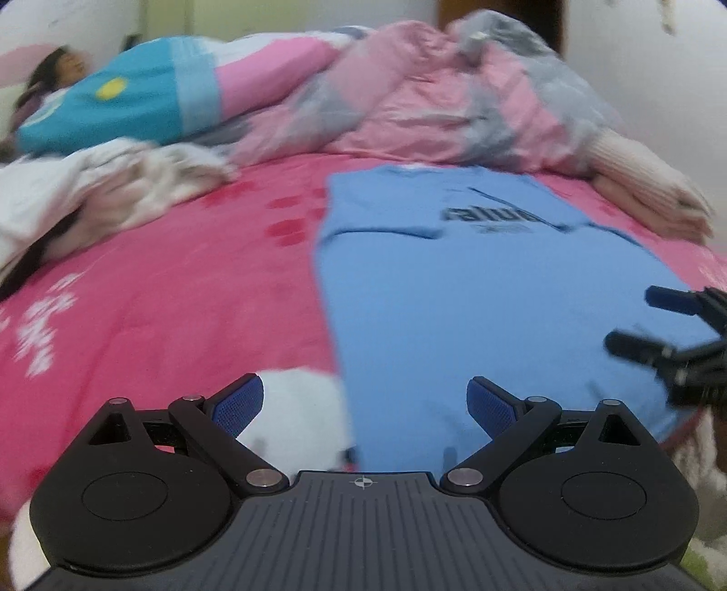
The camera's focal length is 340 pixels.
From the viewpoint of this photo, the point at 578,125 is 62.3 cm away.
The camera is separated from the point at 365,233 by 38.0 cm.
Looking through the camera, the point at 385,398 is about 19.5 cm away.
